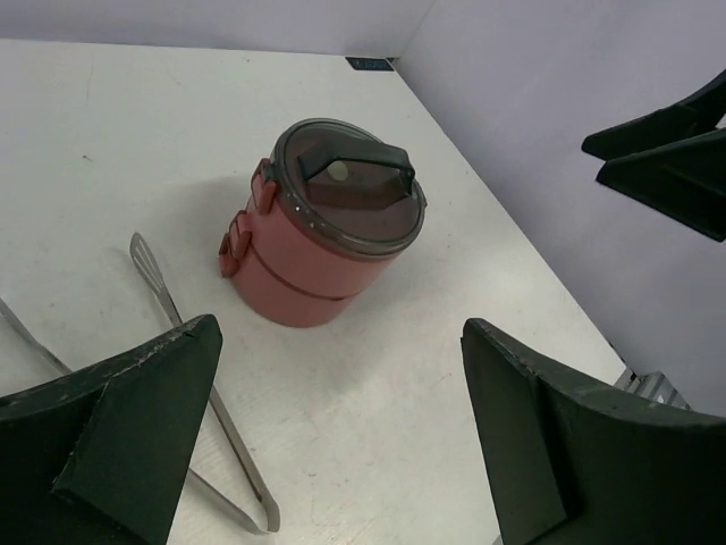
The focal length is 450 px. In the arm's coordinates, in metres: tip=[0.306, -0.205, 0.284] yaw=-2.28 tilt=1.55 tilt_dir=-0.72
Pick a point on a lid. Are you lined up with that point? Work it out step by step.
Lid: pixel (352, 192)
Where the gripper would land if it went straight down: (183, 489)
Error right in the image ≈ 0.058 m
Error up in the image ≈ 0.205 m
Image right, in the arm's axes = (cos(yaw), sin(yaw)) = (cos(-2.28), sin(-2.28)) = (-0.651, -0.759)
Image up, in the arm's axes = (-sin(yaw), cos(yaw)) = (0.759, -0.651)
Move = error right × image right + error up × image up = 0.058 × (-0.651, -0.759) + 0.205 × (0.759, -0.651) = (0.118, -0.177) m
Goal = tip + move = (0.306, -0.205) + (0.118, -0.177) = (0.424, -0.382) m
Length of the move = √(0.118² + (-0.177)²) = 0.213 m
Lined up (within 0.02 m)? 0.213 ≥ 0.02, so no
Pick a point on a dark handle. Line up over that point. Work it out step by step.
Dark handle: pixel (336, 148)
Where the gripper would land if it went straight down: (183, 489)
Error right in the image ≈ 0.028 m
Error up in the image ≈ 0.210 m
Image right, in the arm's axes = (cos(yaw), sin(yaw)) = (cos(-2.28), sin(-2.28)) = (-0.651, -0.759)
Image up, in the arm's axes = (-sin(yaw), cos(yaw)) = (0.759, -0.651)
Move = error right × image right + error up × image up = 0.028 × (-0.651, -0.759) + 0.210 × (0.759, -0.651) = (0.141, -0.158) m
Goal = tip + move = (0.306, -0.205) + (0.141, -0.158) = (0.447, -0.363) m
Length of the move = √(0.141² + (-0.158)²) = 0.212 m
Lined up before moving (within 0.02 m)? 0.212 ≥ 0.02, so no
